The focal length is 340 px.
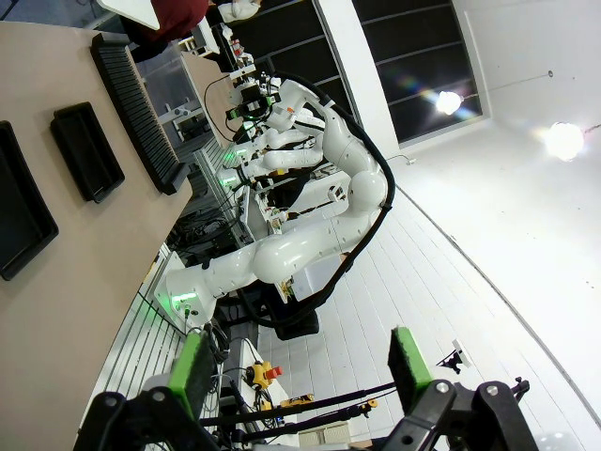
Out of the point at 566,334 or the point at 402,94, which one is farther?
the point at 402,94

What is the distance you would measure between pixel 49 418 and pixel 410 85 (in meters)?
5.227

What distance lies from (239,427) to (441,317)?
1.887 m

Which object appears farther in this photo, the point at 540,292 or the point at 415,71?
the point at 415,71

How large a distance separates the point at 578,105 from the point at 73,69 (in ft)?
13.988

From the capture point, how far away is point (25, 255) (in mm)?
331

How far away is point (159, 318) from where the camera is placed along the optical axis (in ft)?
2.876

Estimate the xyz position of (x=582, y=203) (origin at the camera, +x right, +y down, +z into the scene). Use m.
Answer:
(2.661, -0.247, 2.407)

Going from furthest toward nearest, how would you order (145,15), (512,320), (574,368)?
(512,320) > (574,368) > (145,15)

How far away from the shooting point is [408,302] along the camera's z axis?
264.6 centimetres

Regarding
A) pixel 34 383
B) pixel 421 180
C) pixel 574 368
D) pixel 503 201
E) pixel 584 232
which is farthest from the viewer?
pixel 421 180

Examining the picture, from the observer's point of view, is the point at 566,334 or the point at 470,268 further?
the point at 470,268

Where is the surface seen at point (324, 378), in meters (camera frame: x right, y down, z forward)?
(0.172, 1.125, 2.394)

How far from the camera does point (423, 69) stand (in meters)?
4.424

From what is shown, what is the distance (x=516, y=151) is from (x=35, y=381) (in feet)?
15.076

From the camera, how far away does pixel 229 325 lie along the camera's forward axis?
117.14 inches

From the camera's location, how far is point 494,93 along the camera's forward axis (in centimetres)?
416.0

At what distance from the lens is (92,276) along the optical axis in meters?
0.490

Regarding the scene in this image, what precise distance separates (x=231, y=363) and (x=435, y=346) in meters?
1.596

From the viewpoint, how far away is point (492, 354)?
189.1 centimetres

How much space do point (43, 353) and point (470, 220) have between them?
3.390 metres

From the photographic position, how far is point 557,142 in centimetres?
317.0

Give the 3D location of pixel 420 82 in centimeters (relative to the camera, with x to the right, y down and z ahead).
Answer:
(176.4, -219.1, 450.6)
